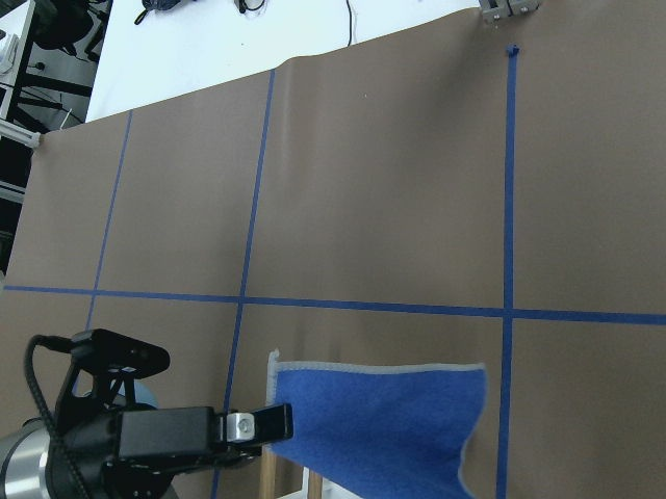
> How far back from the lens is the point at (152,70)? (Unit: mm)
1241mm
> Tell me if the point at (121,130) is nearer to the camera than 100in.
Yes
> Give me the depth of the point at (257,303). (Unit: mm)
735mm
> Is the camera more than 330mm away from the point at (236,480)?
Yes
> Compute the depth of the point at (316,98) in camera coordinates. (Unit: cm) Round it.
76cm
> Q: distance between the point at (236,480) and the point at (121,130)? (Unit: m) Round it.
0.77m
